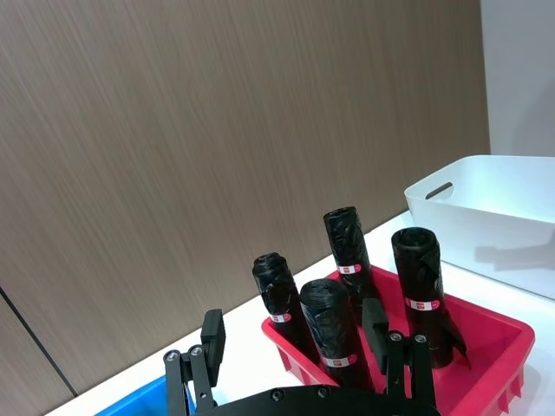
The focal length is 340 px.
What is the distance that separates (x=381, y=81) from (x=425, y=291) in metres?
0.46

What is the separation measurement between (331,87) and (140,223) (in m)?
0.40

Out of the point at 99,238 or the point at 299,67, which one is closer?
the point at 99,238

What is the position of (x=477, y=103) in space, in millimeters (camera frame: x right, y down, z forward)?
(466, -234, 797)

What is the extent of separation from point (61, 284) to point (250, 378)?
291 mm

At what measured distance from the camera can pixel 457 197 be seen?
0.63 metres

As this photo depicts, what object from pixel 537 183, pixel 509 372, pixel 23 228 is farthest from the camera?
pixel 537 183

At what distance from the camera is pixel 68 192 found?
457 millimetres

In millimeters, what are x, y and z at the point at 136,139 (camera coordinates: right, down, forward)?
(-203, -91, 485)

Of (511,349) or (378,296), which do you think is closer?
(511,349)

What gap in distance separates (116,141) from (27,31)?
15.8 cm

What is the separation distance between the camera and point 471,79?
2.524ft

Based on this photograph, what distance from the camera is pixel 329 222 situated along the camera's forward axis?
0.44 meters

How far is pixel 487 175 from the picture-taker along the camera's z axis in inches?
24.24

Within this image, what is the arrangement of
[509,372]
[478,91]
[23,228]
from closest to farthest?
[509,372], [23,228], [478,91]

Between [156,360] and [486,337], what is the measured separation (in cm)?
46.0

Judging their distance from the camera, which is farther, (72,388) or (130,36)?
(72,388)

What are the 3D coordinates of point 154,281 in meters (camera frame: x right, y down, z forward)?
(-0.194, 0.122, 0.530)

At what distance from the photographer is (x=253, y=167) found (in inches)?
22.57

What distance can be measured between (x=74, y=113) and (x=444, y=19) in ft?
2.32

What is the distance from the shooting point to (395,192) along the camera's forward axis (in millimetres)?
737

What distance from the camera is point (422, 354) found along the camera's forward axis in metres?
0.15

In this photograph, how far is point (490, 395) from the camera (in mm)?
266
